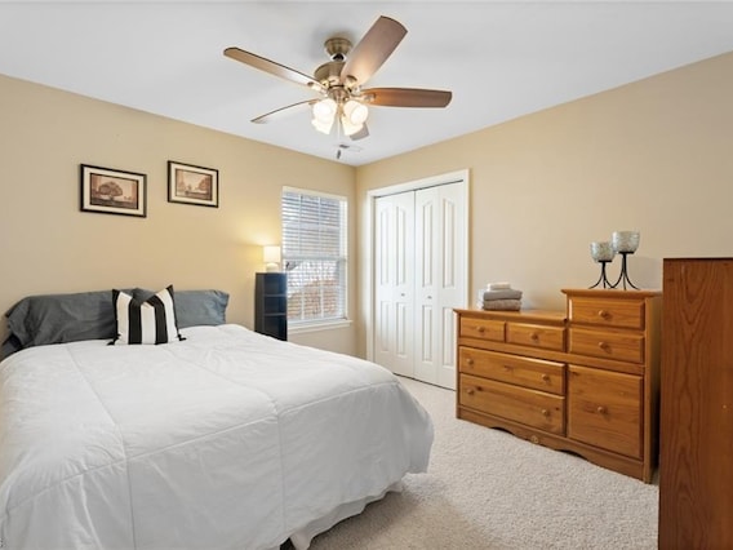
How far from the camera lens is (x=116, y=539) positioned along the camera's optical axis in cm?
108

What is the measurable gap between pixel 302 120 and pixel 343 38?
1284 millimetres

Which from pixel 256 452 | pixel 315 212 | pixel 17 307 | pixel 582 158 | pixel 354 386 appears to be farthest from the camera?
pixel 315 212

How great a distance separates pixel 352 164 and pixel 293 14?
275cm

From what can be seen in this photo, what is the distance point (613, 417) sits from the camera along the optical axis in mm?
2303

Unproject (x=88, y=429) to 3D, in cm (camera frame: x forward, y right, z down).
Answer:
(118, -88, 49)

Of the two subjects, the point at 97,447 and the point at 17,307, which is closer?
the point at 97,447

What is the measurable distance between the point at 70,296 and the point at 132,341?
0.61 meters

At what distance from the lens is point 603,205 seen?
2.84 m

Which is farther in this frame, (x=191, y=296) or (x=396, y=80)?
(x=191, y=296)

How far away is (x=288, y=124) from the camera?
11.1 ft

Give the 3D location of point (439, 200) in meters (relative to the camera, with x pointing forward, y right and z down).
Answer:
(3.96, 0.76, -0.77)

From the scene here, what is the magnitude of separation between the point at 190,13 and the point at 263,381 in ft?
6.18

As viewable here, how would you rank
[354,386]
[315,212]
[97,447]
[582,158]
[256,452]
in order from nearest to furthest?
[97,447]
[256,452]
[354,386]
[582,158]
[315,212]

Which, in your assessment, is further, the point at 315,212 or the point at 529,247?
the point at 315,212

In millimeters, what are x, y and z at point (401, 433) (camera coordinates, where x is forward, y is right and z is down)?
(1945, 182, 813)

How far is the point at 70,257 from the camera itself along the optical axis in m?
2.77

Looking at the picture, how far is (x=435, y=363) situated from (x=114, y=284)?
3.05 meters

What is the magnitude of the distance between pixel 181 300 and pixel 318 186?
2002 mm

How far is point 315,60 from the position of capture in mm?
2333

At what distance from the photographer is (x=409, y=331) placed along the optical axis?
14.0 ft

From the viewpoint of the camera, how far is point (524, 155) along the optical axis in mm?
3265

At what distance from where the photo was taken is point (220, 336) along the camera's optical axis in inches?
112
